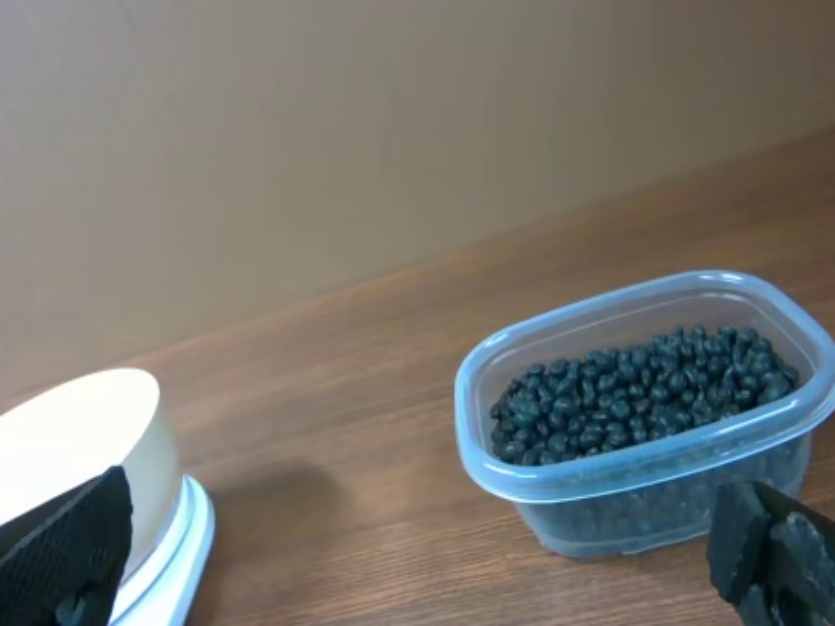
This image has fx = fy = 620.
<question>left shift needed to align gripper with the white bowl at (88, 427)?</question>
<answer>yes</answer>
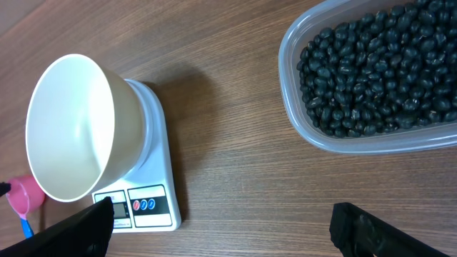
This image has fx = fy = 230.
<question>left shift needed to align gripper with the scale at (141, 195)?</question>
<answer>yes</answer>
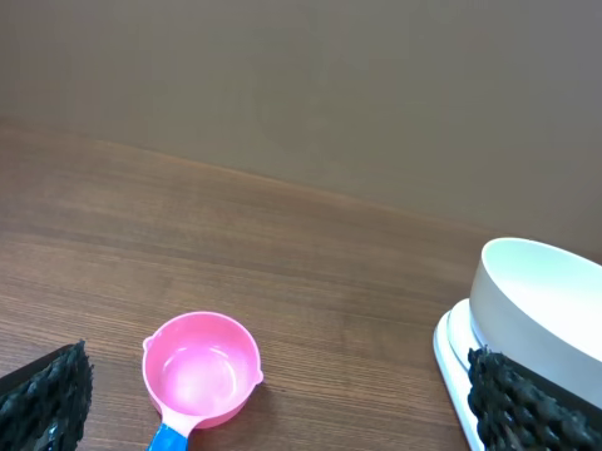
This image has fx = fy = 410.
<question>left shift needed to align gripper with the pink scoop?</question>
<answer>yes</answer>
